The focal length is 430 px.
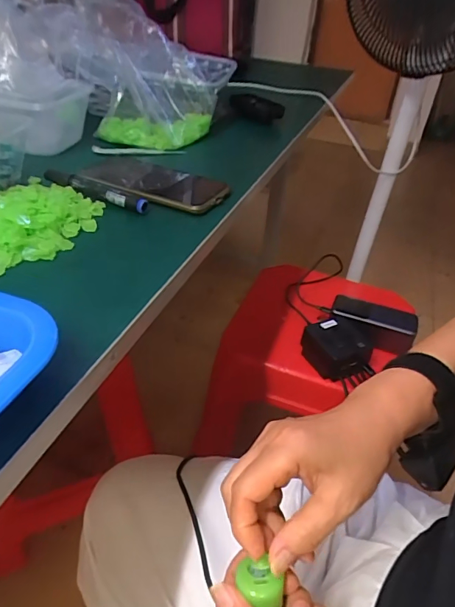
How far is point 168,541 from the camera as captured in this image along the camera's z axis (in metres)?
0.423

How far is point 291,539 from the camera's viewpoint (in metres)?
0.262

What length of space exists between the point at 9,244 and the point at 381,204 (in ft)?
2.932

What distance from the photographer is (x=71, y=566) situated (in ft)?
2.723

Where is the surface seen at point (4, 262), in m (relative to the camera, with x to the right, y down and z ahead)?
(-0.184, -0.034, 0.357)

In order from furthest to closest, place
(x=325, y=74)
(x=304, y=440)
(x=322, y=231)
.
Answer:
(x=322, y=231), (x=325, y=74), (x=304, y=440)

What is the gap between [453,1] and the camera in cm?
78.0

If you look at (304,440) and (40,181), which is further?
(40,181)

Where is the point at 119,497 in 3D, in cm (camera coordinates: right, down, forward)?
(-12.2, 22.0, 49.3)

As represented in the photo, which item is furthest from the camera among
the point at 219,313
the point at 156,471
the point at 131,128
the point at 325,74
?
the point at 219,313

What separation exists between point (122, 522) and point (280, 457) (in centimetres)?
29.0

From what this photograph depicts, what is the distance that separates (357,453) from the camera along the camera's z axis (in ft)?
0.914

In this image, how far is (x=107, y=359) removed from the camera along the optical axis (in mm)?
295

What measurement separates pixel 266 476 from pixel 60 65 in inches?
22.10

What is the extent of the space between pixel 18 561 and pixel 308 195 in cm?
159.5

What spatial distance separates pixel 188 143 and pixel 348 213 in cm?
158.6

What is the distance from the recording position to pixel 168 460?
1.711 feet

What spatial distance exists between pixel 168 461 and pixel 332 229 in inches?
66.84

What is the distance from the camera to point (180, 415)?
1.209 m

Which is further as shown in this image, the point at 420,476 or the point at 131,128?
the point at 131,128

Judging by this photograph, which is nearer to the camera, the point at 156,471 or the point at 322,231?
the point at 156,471

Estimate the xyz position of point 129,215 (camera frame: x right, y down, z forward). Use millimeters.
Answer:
(-101, -90, 446)

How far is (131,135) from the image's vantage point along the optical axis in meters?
0.576
